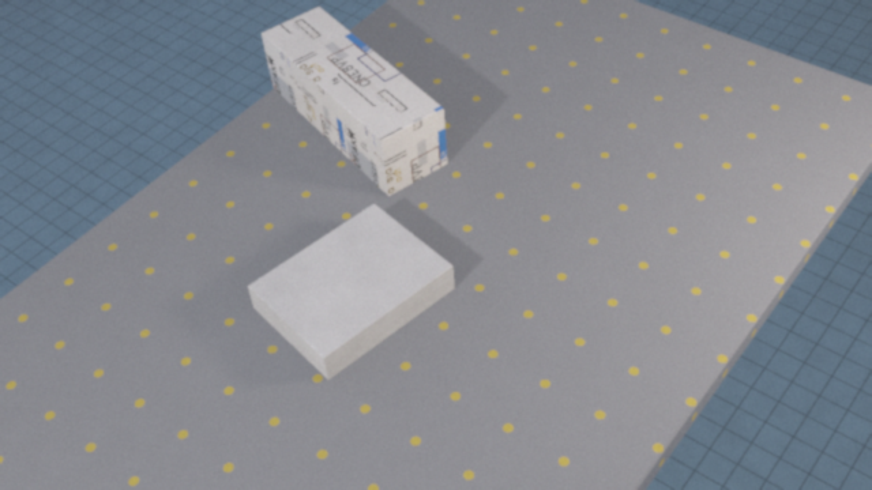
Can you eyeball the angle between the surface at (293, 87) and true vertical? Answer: 0 deg.
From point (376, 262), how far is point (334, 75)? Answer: 23.9 cm.
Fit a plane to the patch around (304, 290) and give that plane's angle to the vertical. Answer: 90 deg.
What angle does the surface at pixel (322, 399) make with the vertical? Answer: 90 deg.
